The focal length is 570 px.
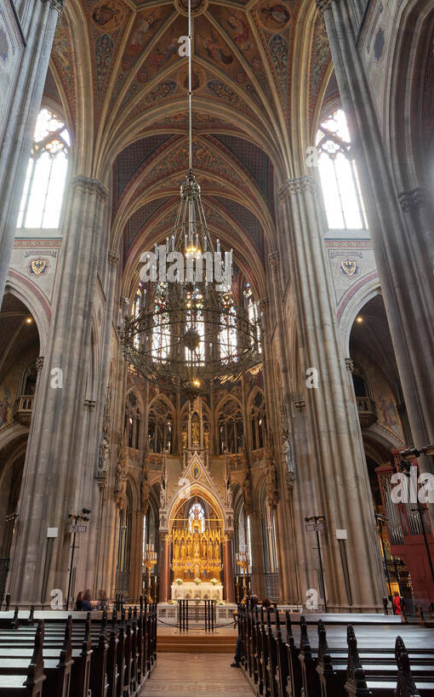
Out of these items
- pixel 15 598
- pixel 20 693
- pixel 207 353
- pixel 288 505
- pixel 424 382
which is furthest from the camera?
pixel 288 505

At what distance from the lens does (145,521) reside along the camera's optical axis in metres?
29.9

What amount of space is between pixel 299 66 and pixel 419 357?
12557mm

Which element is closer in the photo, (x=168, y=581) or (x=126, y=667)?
(x=126, y=667)

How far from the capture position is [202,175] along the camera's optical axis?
23.8m

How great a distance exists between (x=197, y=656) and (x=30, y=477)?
572cm

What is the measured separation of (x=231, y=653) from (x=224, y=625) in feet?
19.1

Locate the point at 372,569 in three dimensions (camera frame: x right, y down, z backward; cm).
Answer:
(344, 490, -1333)

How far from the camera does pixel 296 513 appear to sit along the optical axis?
1836 centimetres

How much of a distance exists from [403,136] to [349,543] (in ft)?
29.6

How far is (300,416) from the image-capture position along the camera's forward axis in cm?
1769

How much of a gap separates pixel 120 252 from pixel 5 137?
48.9 ft

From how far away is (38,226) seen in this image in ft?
57.3

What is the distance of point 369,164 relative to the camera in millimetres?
10297

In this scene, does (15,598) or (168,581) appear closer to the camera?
(15,598)

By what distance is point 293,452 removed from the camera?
1872 centimetres

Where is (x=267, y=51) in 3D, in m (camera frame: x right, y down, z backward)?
(1.63, -9.60, -17.79)

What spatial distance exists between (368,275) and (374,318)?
4.29 metres

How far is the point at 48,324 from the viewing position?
16.1 m

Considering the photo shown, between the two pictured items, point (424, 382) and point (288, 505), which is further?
point (288, 505)

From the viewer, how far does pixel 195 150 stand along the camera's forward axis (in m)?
22.9

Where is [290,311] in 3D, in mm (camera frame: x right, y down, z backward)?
(2549, -1330, -20007)

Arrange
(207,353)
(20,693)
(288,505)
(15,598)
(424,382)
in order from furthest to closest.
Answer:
(288,505), (207,353), (15,598), (424,382), (20,693)
